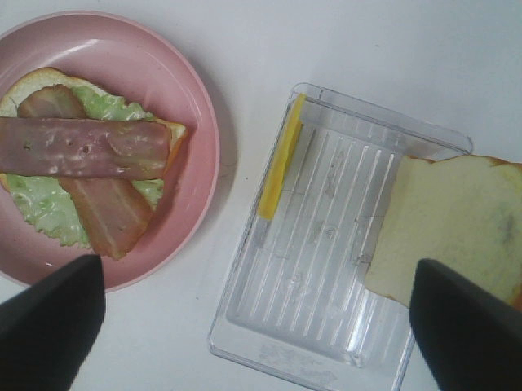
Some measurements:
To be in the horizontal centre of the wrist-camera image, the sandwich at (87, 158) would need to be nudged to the right.
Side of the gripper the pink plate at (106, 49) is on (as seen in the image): left
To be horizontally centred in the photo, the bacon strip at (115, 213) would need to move right.
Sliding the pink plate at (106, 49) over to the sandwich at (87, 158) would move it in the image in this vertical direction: down.
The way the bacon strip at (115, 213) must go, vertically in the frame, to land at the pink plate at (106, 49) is up.
